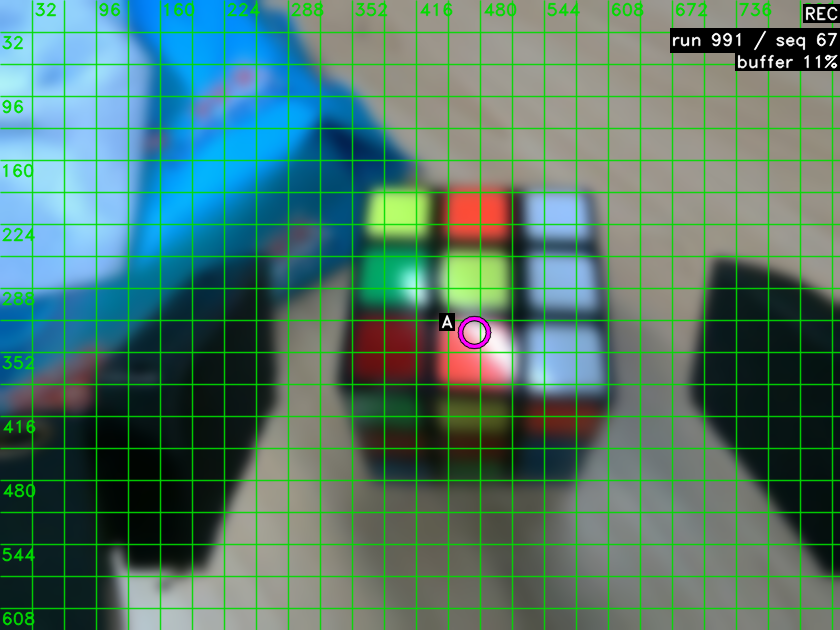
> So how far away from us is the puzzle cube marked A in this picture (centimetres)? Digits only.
13.5
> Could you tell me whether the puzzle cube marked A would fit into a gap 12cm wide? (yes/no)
yes
